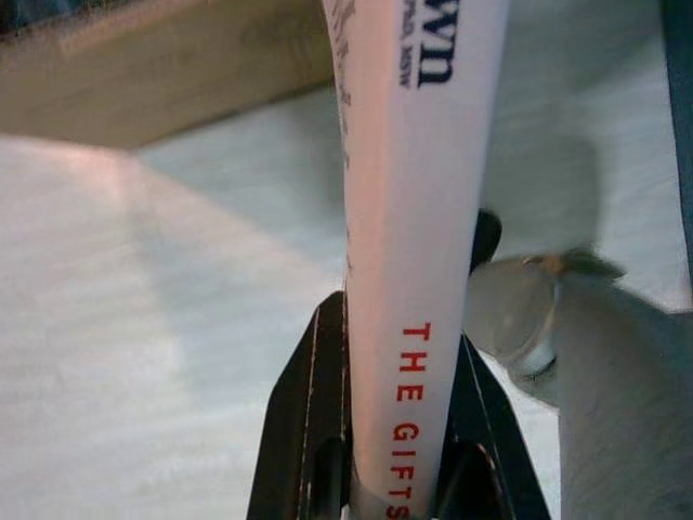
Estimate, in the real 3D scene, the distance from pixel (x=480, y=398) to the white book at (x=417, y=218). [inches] 1.4 inches
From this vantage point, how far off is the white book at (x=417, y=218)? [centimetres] The white book at (x=417, y=218) sits about 5.4 centimetres away.
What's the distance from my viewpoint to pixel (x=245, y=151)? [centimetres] The camera is 58.6 centimetres from pixel (x=245, y=151).
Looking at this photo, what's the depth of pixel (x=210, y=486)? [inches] About 26.3 inches.
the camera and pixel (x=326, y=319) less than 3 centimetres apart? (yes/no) no
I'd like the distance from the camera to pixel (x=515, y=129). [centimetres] Roughly 59.2 centimetres.
